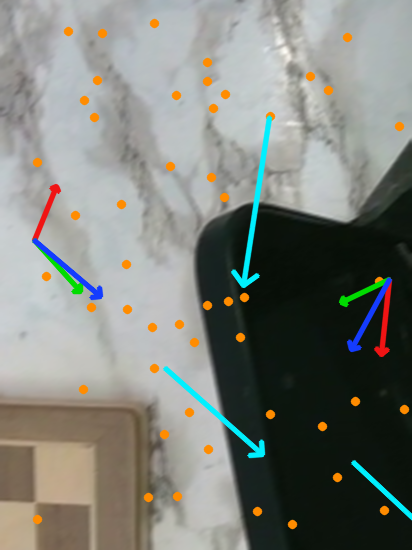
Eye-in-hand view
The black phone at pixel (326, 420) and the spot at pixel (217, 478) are 11.2 inches apart.
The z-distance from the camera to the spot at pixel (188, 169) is 15.5 inches.
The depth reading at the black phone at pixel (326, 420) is 4.6 inches.
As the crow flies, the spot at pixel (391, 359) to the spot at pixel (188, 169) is 10.5 inches.
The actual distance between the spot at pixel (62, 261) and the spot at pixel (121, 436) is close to 4.0 inches.
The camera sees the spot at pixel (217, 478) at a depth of 15.2 inches.
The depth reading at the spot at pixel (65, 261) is 15.9 inches.
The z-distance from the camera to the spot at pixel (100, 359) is 15.7 inches.
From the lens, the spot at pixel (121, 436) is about 14.6 inches away.
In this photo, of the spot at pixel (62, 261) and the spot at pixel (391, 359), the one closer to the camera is the spot at pixel (391, 359).
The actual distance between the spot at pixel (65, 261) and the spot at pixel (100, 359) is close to 2.2 inches.
